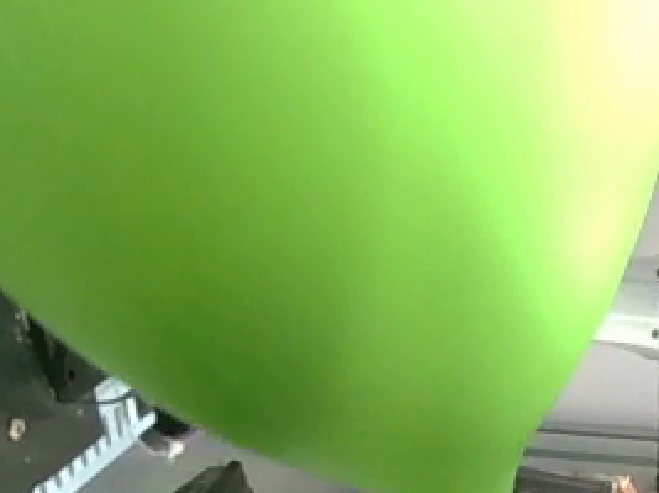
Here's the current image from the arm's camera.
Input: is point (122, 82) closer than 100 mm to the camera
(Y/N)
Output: Y.
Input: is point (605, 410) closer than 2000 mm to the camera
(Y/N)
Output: Y.
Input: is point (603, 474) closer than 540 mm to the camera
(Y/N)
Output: N.
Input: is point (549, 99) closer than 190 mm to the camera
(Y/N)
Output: Y.
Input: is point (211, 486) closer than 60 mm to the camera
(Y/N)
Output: N.
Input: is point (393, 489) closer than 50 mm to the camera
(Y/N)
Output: N.
